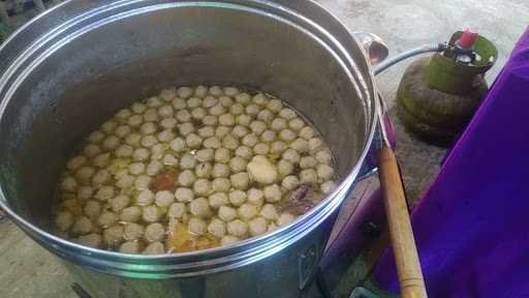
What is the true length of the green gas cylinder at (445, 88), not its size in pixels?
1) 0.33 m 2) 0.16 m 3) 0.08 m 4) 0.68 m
1
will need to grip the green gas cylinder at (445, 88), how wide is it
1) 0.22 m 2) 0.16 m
1
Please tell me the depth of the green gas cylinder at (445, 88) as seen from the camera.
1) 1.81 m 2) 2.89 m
1
